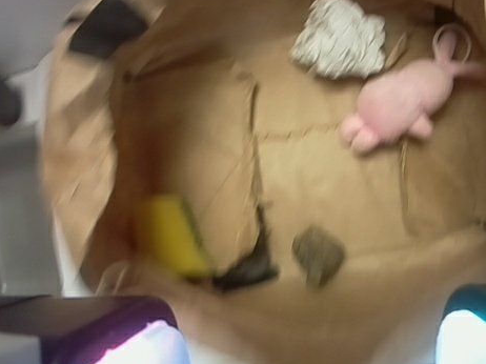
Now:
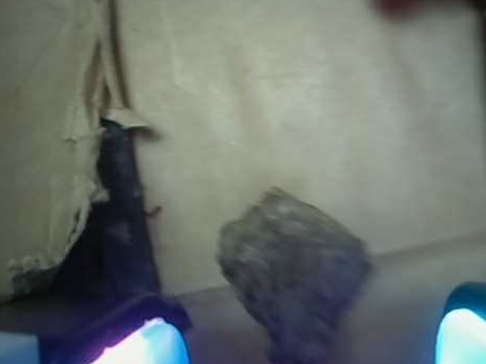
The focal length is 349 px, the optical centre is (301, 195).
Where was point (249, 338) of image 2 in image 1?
[302, 278]
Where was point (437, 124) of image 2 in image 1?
[378, 200]
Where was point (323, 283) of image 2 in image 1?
[326, 257]
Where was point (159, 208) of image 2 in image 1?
[272, 229]
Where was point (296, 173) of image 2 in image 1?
[321, 218]
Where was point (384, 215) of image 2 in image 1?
[355, 235]
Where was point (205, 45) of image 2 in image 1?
[290, 170]
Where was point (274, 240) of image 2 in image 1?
[311, 243]
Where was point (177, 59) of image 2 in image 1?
[279, 175]
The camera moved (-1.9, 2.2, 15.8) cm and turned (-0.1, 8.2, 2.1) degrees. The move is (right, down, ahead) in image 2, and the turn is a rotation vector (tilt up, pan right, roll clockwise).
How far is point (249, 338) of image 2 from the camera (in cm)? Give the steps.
In image 1: (302, 278)
Lens distortion: small
With the camera's turn undone = (302, 278) rotated by (0.1, -8.2, -2.1) degrees = (255, 279)
Disparity in y = 279 - 338 = -59 px
Pixels from centre = 279 - 195 = 84 px
Depth = (focal length * move down - pixels from centre * move ahead) / disparity = (349 * 2.2 - 84 * 15.8) / (-59) = (767.8 - 1327.2) / (-59) = -559.4 / (-59) = 9.5 cm
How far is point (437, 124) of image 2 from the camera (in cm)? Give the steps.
In image 1: (378, 200)
Lens distortion: small
With the camera's turn undone = (378, 200) rotated by (0.1, -8.2, -2.1) degrees = (327, 197)
Disparity in x = 327 - 437 = -110 px
Pixels from centre = 327 - 301 = 26 px
Depth = (focal length * move right - pixels from centre * move ahead) / disparity = (349 * (-1.9) - 26 * 15.8) / (-110) = (-663.1 - 410.8) / (-110) = -1073.9 / (-110) = 9.8 cm
